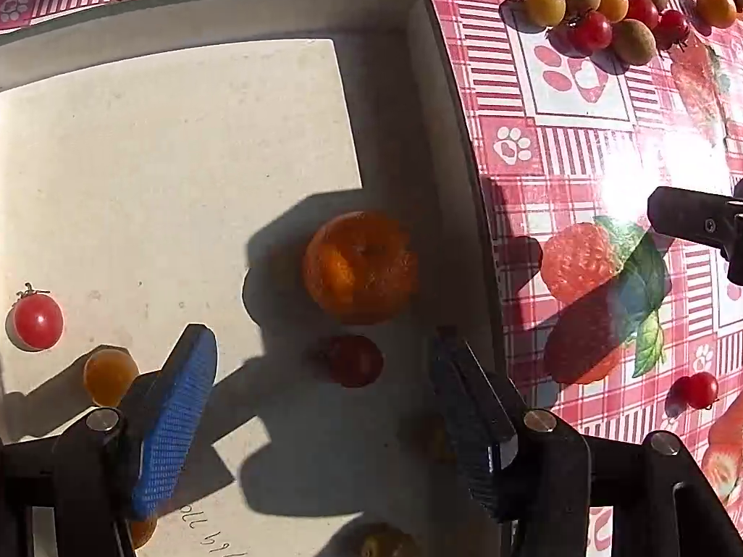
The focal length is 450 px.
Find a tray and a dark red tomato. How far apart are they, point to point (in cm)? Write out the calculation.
Tray: at (452, 100), depth ≈ 15.6 cm
Dark red tomato: at (353, 361), depth ≈ 15.3 cm
Offset in the image plane ≈ 10.1 cm
Depth offset = 15.6 − 15.3 = 0.3 cm
Distance = √(offset in the image plane² + depth offset²) = √(10.1² + 0.3²) = 10.1 cm
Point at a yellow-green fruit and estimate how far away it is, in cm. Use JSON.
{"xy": [389, 549], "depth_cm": 14.0}
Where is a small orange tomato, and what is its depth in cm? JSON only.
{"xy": [110, 377], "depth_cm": 14.3}
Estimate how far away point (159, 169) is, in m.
0.176
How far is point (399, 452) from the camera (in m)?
0.163
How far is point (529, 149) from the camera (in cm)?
19.2
